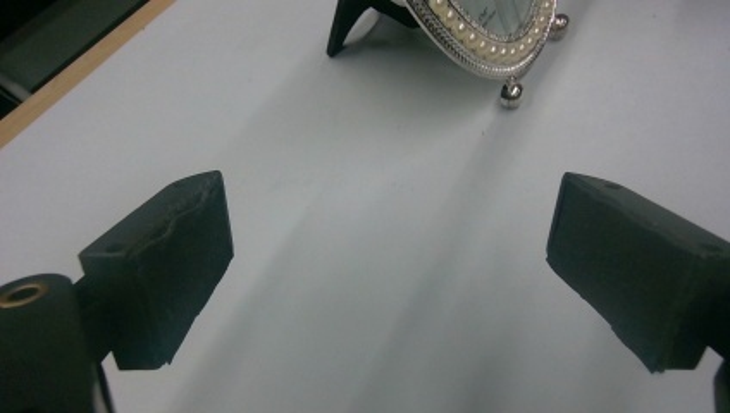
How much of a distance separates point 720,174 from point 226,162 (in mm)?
229

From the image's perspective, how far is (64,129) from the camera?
0.920 ft

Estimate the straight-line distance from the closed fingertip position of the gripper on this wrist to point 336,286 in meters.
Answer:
0.065

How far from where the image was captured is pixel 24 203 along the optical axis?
24.2cm

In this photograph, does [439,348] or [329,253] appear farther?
[329,253]

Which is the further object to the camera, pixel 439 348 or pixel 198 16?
pixel 198 16

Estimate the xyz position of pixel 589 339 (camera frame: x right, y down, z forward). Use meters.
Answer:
(0.075, 0.044, 0.124)

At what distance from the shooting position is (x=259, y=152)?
21.4 cm

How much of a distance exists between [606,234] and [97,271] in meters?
0.097

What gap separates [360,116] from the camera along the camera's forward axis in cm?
20.9

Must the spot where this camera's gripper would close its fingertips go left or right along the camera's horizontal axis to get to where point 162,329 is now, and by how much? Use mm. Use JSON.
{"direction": "left", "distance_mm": 42}

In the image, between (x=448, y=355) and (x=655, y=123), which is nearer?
(x=448, y=355)

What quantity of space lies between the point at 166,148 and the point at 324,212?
5.01 inches

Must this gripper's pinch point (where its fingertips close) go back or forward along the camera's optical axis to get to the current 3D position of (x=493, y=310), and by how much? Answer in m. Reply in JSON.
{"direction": "forward", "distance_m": 0.029}

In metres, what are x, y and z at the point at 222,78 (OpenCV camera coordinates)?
(-0.101, -0.091, 0.264)

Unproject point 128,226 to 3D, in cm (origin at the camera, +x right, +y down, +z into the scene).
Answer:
(-4.5, 0.4, 7.0)

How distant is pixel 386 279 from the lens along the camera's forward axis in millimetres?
153

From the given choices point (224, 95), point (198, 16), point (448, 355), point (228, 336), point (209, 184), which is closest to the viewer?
point (209, 184)

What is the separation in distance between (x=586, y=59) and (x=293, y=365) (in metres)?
0.203

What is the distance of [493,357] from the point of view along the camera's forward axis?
128mm

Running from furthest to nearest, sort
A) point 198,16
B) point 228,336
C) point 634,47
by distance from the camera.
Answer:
point 198,16, point 634,47, point 228,336

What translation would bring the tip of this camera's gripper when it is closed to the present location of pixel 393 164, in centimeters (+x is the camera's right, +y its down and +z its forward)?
(0.9, -1.6, 7.7)

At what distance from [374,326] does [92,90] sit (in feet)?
1.019

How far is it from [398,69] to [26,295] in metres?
0.203

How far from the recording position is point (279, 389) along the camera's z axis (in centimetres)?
14.0

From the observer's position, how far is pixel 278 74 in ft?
0.821

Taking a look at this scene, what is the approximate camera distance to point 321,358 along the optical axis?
0.467 feet
